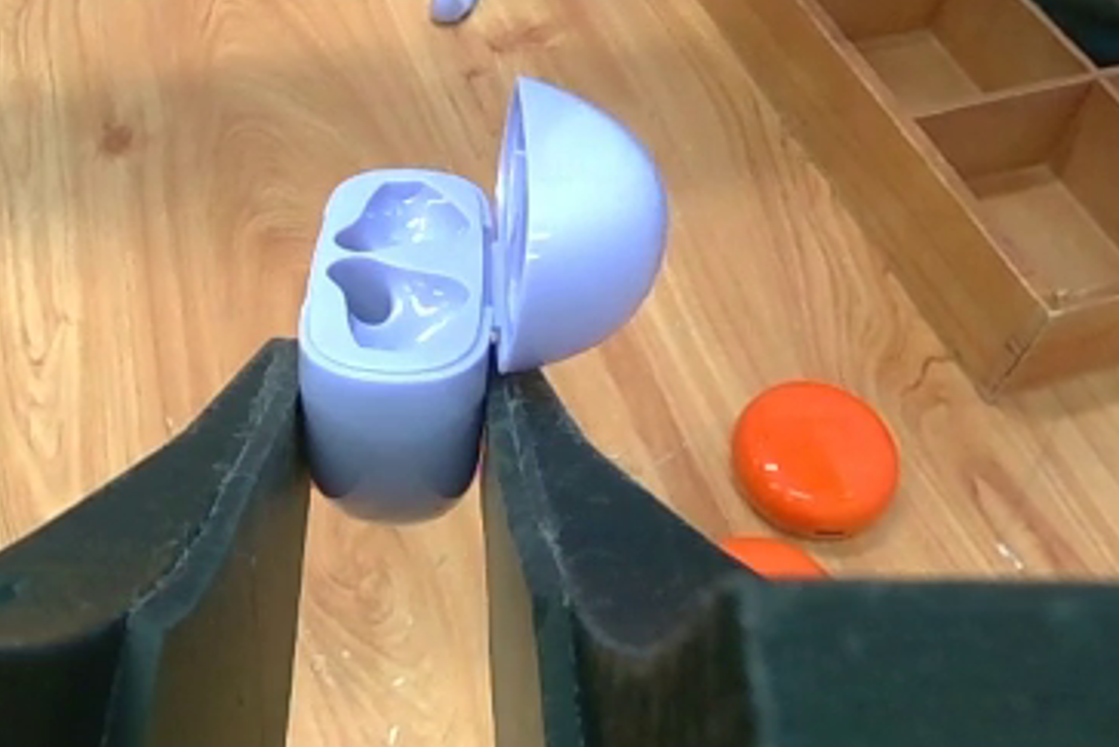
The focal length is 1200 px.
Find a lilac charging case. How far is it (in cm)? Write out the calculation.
Location: (441, 284)
Edges: (309, 436), (609, 119)
Apparent size = √((609 - 309)² + (436 - 119)²) = 436 px
Actual size ≈ 4.6 cm
Depth = focal length · actual size / apparent size = 1200 · 4.6 / 436 = 12.7 cm
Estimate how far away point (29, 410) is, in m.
0.367
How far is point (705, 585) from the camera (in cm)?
7.5
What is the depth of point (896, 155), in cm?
40.9
